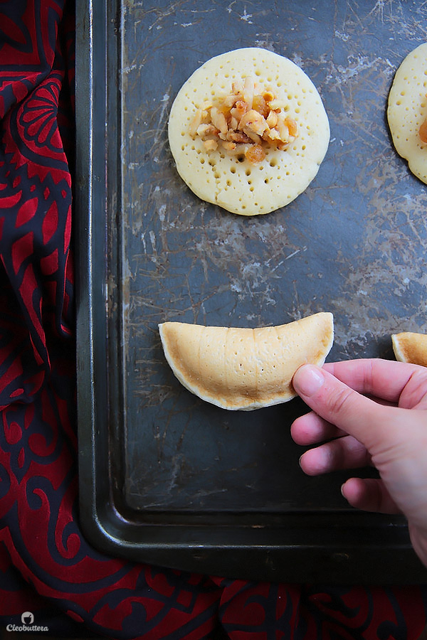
the depth at the yeasted pancake at (245,358)?
around 33.9 cm
What's the distance to the pancake with holes at (248,131) from the camera position?
around 33.4 cm
Nearer to camera: point (343,397), or point (309,20)?
point (343,397)
Camera distance of the chopped nut filling at (245,122)?
around 33.0 cm
How long would a straight line from the chopped nut filling at (245,122) to the pancake with holes at (248,131) be?
around 0.6 cm
distance from camera to point (406,322)?
around 36.0 cm
